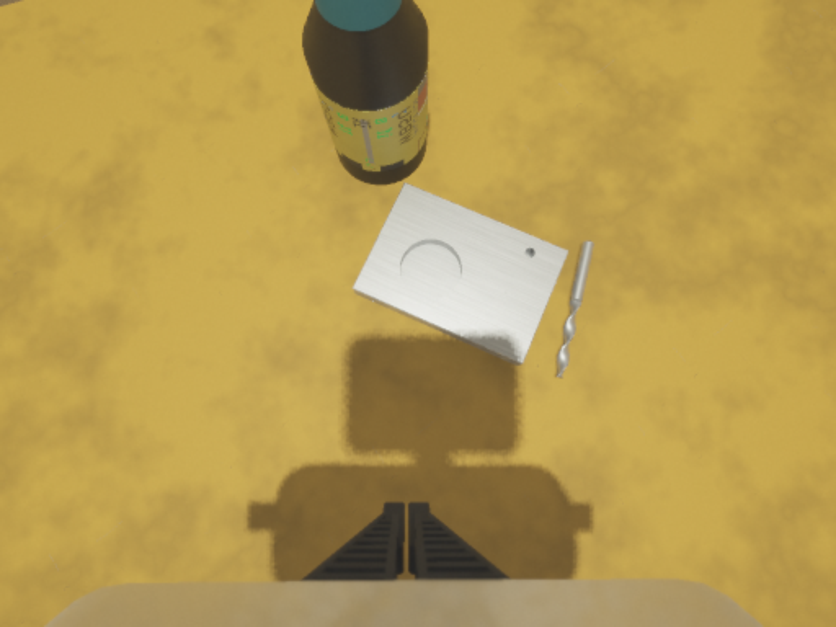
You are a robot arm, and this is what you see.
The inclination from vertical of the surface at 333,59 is 28°.
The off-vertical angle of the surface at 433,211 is 90°.
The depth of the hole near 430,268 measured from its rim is 0.7 cm.
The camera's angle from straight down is 11°.
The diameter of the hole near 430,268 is 3.0 cm.
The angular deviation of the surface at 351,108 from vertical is 0°.
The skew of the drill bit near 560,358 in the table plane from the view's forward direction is 17°.
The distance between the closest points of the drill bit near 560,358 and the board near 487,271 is 0.7 cm.
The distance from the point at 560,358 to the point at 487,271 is 5.4 cm.
